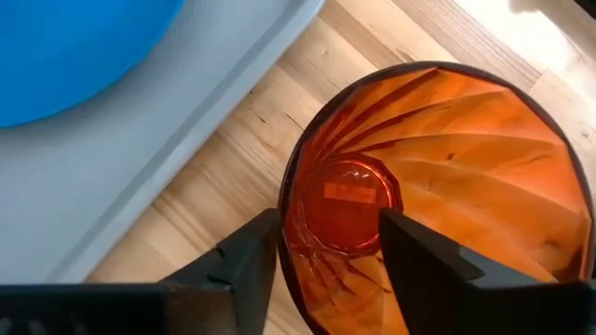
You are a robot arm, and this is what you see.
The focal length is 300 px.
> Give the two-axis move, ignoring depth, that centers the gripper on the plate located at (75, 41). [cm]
14.9 centimetres left / 6.3 centimetres up
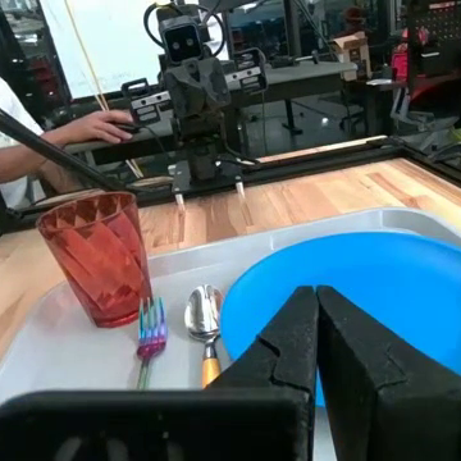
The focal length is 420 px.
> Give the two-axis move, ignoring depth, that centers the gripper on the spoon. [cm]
8.1 centimetres left / 14.8 centimetres down
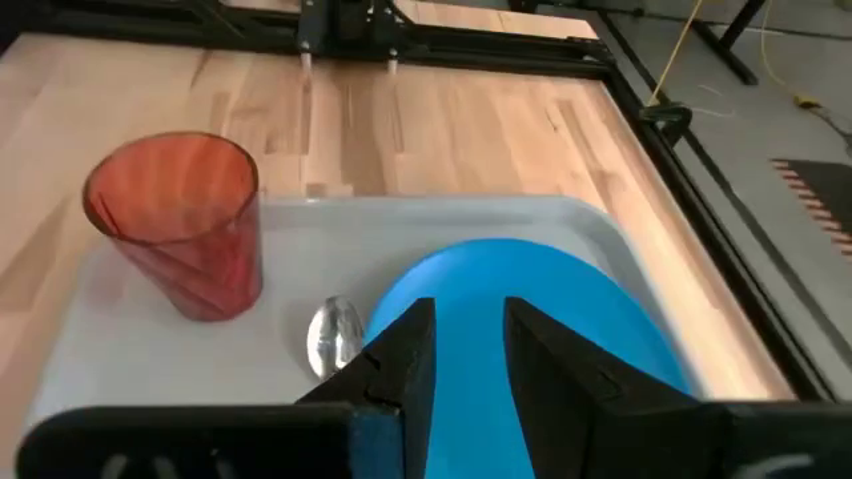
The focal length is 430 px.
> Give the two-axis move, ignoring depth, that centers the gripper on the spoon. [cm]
8.1 centimetres left / 11.3 centimetres down
